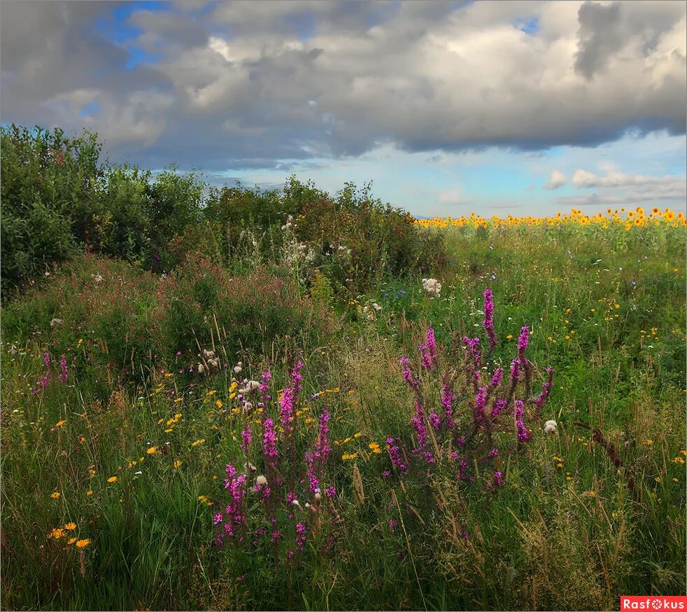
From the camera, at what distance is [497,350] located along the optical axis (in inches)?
205

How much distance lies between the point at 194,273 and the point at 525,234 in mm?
9250

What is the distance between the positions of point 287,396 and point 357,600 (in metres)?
0.87

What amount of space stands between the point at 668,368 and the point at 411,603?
3.76 meters

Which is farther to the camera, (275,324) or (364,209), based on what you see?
(364,209)

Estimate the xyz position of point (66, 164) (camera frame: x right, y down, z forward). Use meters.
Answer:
(-4.83, -2.45, 9.76)

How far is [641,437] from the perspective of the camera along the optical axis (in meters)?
3.15

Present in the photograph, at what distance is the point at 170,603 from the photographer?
7.64 ft

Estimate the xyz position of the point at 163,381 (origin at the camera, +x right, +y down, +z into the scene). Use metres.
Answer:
(-1.40, 0.58, 4.35)

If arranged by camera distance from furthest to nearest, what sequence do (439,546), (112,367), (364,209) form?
(364,209) > (112,367) > (439,546)

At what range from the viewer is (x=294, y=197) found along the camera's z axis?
10570mm

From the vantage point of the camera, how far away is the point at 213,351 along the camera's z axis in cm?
423

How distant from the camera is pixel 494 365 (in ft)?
15.6

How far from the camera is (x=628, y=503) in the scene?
2.64 metres

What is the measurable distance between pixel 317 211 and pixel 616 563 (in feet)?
26.0

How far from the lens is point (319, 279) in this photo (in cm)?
657

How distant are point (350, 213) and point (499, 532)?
25.3 feet

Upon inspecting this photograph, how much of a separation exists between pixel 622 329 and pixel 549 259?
3545 millimetres

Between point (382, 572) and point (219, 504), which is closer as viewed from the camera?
point (382, 572)

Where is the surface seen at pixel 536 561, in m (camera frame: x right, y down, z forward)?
(0.69, 0.91, 2.00)

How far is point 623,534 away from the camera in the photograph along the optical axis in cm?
218

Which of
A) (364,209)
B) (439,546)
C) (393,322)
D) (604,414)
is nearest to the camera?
(439,546)

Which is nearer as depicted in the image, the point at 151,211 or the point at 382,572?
the point at 382,572
